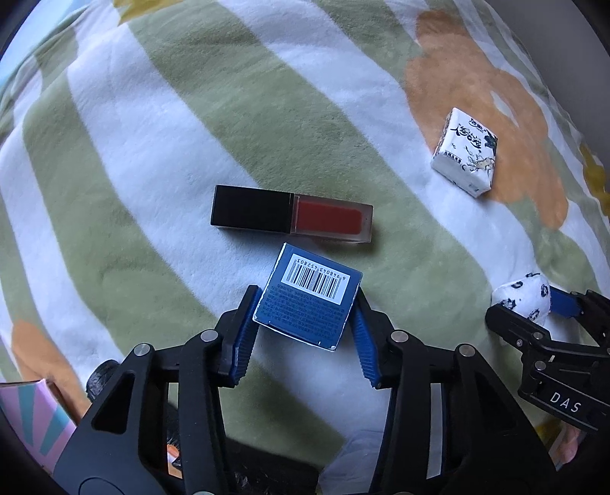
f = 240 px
(1) i wonder if the lip gloss tube is wider than 0.8 centimetres
Solution: yes
(2) Is the blue box's width bigger than 6 centimetres?
Solution: no
(3) Give an estimate of the distance between the blue box seen at (308, 298) and the lip gloss tube seen at (251, 208). Round it. Write numbers in words.
Solution: five centimetres
(4) Need to know how long the lip gloss tube is before moving on. Round it. Write numbers in words.
Solution: eight centimetres
